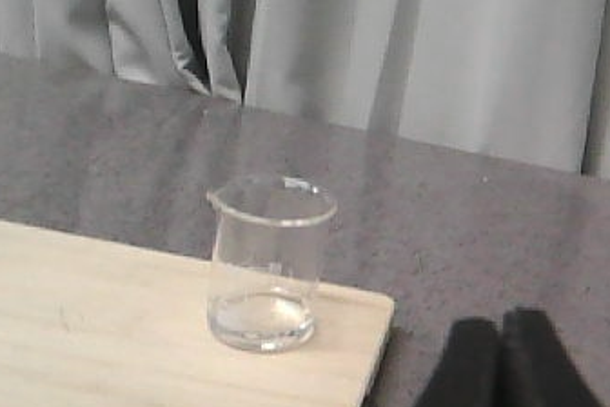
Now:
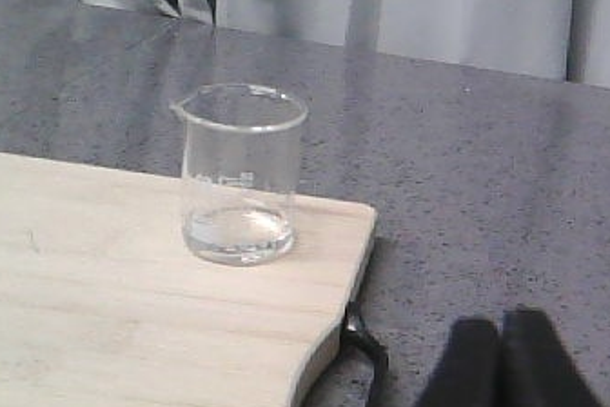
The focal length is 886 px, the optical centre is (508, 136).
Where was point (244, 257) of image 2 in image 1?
[266, 344]
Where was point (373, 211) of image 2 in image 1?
[391, 302]
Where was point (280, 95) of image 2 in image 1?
[312, 188]
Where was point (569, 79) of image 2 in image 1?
[585, 172]
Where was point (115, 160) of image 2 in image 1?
[143, 238]
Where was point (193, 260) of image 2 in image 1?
[216, 346]
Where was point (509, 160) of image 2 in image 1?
[524, 254]
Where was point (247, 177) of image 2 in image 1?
[275, 266]
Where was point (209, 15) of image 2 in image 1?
[238, 94]
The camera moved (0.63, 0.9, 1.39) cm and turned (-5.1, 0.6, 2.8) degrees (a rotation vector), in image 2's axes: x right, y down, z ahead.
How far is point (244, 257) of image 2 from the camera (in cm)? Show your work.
Match in image 1: (266, 344)
Lens distortion: small
Without the rotation = (266, 344) rotated by (5.1, -0.6, -2.8) degrees = (269, 274)
Disparity in x = 269 - 244 = 25 px
Pixels from centre = 269 - 508 = -239 px
Depth = (focal length * move right - pixels from centre * move ahead) / disparity = (886 * 0.63 - (-239) * 1.39) / 25 = (558.18 - (-332.21)) / 25 = 890.39 / 25 = 35.6 cm
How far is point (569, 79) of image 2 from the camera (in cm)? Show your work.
Match in image 1: (585, 172)
Lens distortion: small
Without the rotation = (585, 172) rotated by (5.1, -0.6, -2.8) degrees = (575, 90)
Disparity in y = 90 - 79 = 11 px
Pixels from centre = 90 - 136 = -46 px
Depth = (focal length * move down - pixels from centre * move ahead) / disparity = (886 * 0.9 - (-46) * 1.39) / 11 = (797.4 - (-63.94)) / 11 = 861.34 / 11 = 78.3 cm
